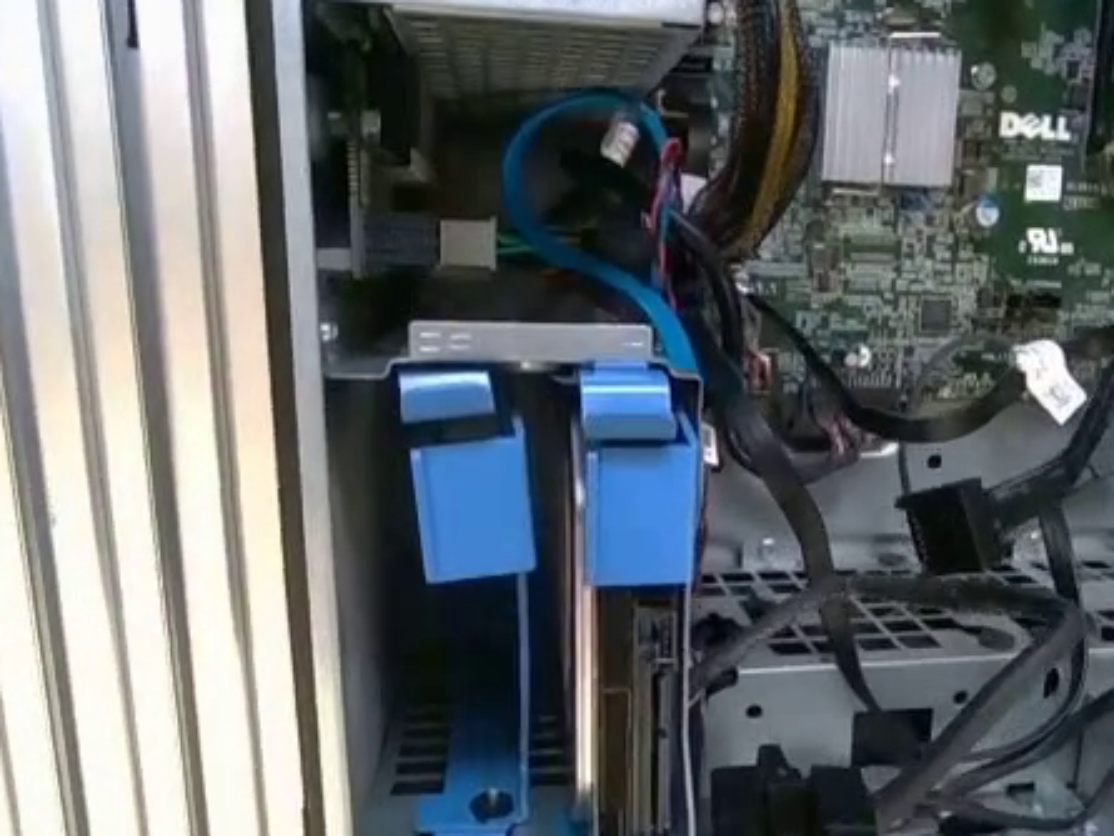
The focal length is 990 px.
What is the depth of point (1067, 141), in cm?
33.2
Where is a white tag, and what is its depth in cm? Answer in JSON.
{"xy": [1042, 361], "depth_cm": 23.7}
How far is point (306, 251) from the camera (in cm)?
15.9
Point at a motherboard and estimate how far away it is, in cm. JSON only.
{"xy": [1037, 168], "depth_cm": 33.1}
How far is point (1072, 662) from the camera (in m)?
0.28
